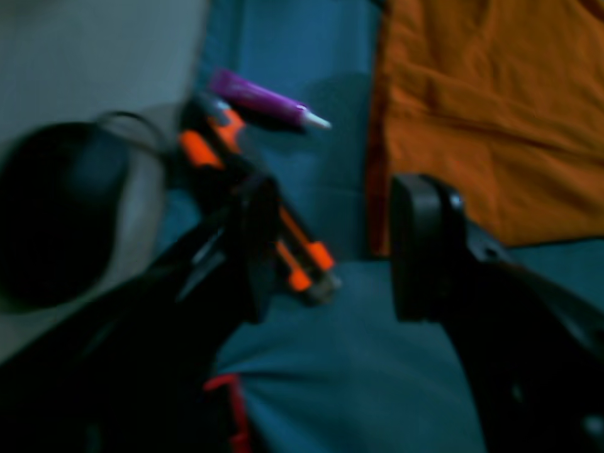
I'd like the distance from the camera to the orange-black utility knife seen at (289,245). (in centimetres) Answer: Estimated at 22.3 centimetres.
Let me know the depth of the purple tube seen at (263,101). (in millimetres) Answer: The depth is 236 millimetres.
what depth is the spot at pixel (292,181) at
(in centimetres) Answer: The spot at pixel (292,181) sits about 24.1 centimetres away.
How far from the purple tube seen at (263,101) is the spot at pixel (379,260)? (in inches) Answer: Approximately 5.3 inches.
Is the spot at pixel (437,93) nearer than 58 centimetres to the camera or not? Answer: yes
